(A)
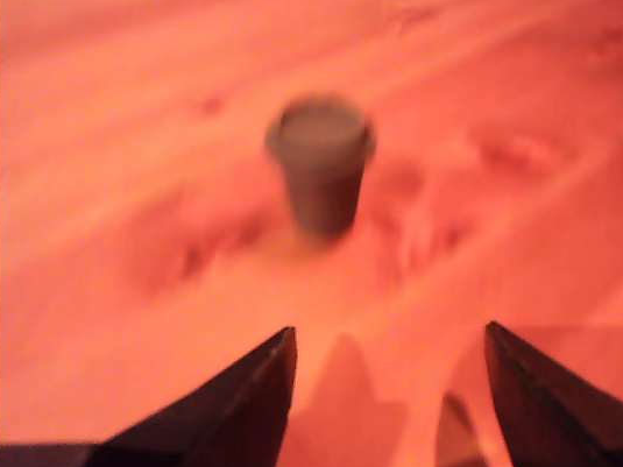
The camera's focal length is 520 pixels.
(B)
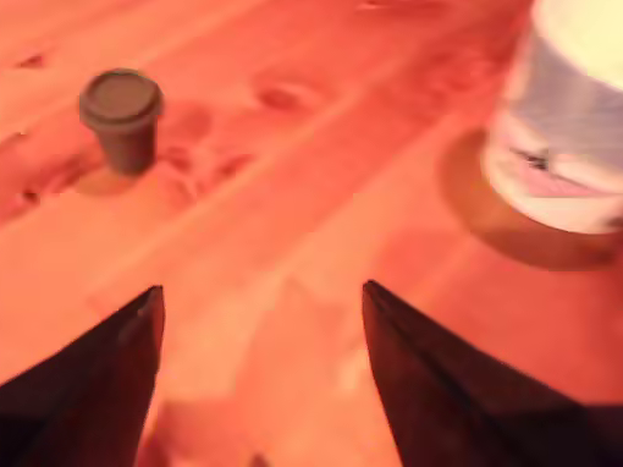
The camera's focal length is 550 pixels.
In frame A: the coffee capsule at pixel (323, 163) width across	3.2 cm
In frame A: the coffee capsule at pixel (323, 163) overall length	4.6 cm
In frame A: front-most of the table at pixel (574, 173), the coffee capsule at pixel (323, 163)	The coffee capsule
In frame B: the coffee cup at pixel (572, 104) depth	20.1 cm
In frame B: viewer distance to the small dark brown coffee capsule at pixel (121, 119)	23.2 cm
